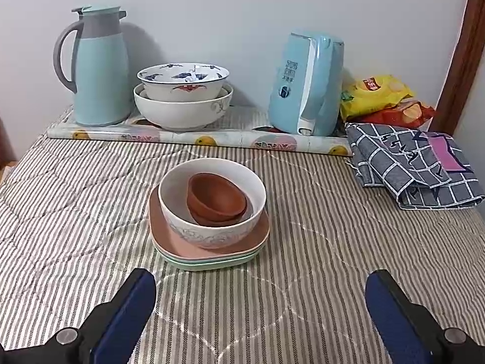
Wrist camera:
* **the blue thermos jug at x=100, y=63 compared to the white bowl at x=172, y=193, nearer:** the white bowl
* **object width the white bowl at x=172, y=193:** 12cm
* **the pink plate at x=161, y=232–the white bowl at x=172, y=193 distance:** 5cm
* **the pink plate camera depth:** 34cm
